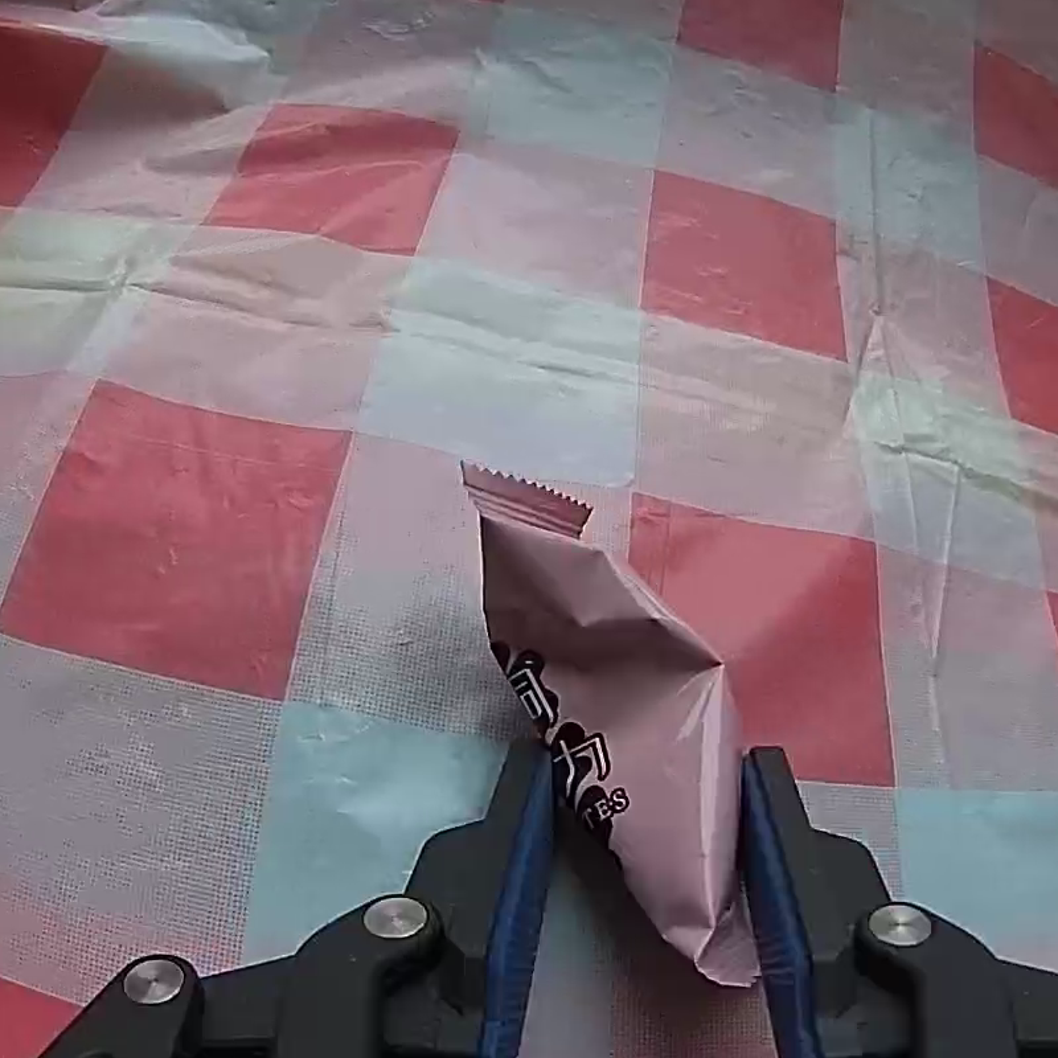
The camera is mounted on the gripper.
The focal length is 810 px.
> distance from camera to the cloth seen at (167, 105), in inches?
About 7.0in
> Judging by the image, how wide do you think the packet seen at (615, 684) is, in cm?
About 2.8cm
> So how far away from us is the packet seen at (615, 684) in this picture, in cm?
About 11.9cm
